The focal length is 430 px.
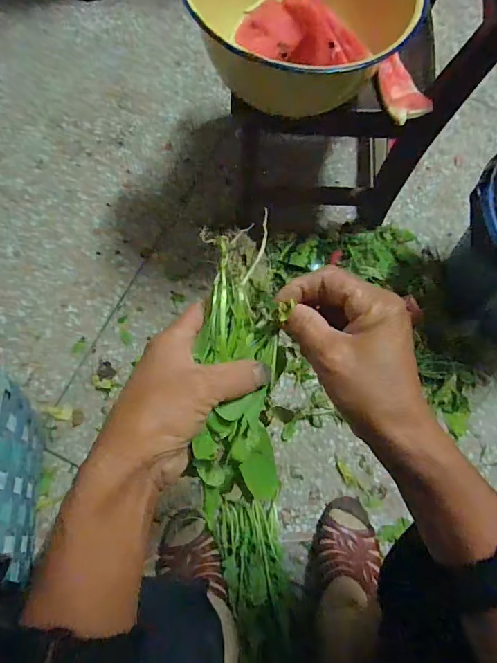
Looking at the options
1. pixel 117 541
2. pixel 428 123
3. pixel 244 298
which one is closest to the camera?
pixel 117 541

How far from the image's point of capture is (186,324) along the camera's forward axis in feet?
0.905

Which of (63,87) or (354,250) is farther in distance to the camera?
(63,87)

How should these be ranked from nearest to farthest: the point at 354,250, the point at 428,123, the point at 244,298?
the point at 244,298 < the point at 428,123 < the point at 354,250

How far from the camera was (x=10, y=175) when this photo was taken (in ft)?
2.669

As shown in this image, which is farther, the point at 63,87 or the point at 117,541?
the point at 63,87

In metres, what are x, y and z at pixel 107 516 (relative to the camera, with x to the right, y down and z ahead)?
(-0.075, 0.099, 0.221)

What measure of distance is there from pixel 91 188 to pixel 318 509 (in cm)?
68.9

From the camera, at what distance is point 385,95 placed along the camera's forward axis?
0.555 metres

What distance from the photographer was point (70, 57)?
2.980ft

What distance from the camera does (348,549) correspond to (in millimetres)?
595

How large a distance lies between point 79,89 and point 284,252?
537 mm

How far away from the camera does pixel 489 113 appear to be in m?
0.915

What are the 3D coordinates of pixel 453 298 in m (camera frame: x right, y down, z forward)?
(0.323, -0.049, 0.692)

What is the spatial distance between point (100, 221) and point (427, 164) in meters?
0.630

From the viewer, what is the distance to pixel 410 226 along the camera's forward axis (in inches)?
32.05

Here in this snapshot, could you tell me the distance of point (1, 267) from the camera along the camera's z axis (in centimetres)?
75.5

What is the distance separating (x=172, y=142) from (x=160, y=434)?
2.464 ft

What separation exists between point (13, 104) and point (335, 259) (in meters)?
0.688

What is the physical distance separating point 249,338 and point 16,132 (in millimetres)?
809

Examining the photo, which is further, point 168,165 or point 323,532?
point 168,165

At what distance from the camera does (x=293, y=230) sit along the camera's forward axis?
783 mm

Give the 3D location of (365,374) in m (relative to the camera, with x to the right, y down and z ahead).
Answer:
(0.066, 0.025, 0.245)
